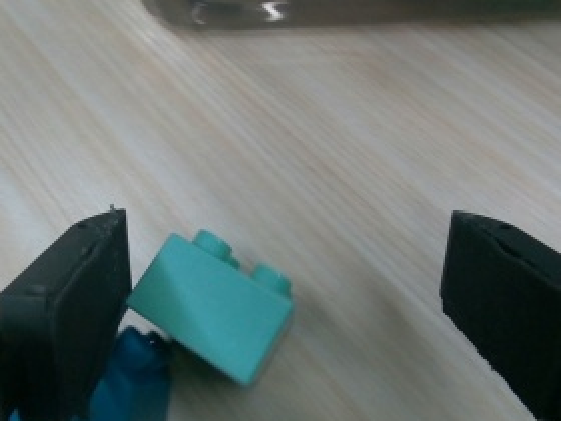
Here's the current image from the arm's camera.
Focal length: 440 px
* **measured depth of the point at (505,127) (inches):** 5.4
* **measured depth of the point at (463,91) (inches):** 5.6
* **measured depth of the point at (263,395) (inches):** 4.5
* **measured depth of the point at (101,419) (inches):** 3.4
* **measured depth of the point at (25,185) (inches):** 5.4
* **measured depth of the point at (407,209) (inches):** 5.1
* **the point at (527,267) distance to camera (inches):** 2.9
